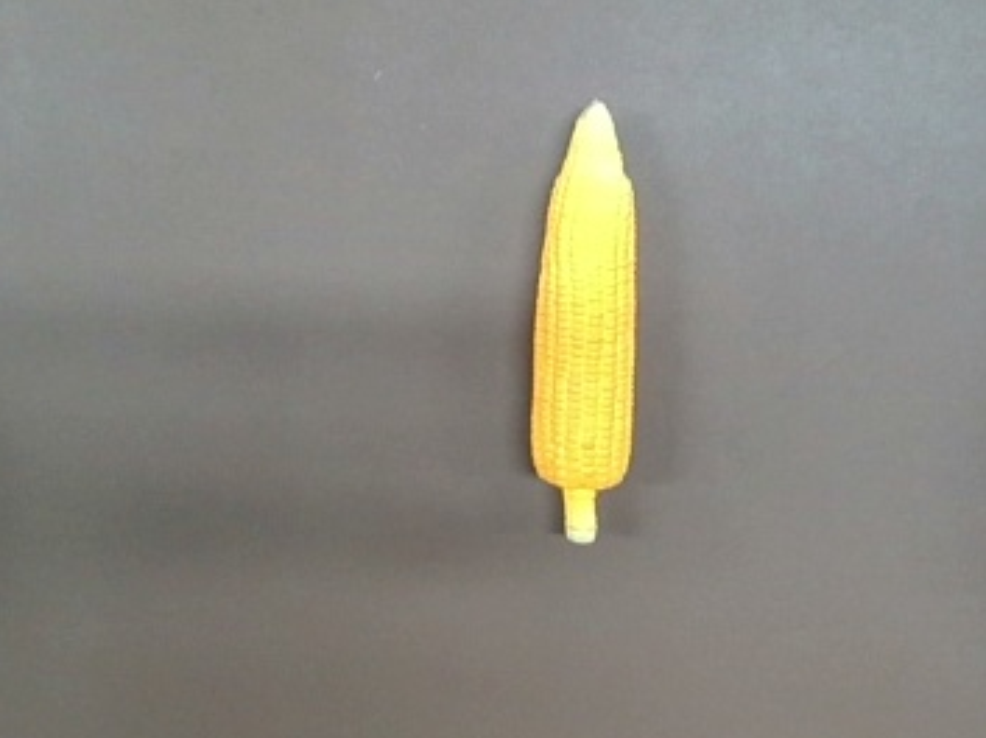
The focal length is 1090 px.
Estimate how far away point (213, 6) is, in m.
0.512
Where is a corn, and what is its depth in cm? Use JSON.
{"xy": [582, 412], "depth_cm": 51.9}
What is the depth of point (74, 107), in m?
0.526
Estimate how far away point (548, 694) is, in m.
0.602
